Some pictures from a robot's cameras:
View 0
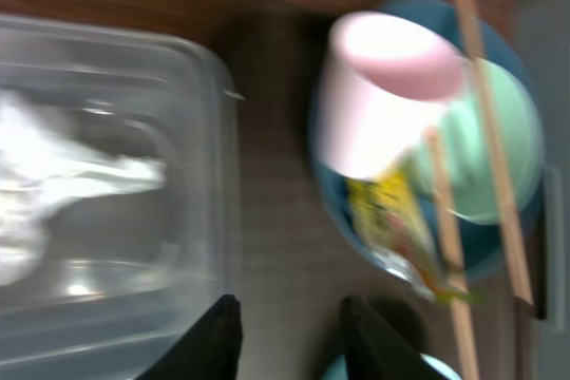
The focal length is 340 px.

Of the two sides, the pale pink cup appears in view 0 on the right.
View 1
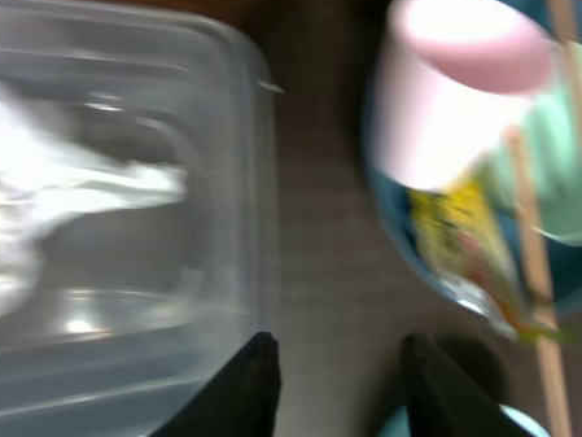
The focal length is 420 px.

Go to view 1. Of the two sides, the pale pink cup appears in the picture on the right.
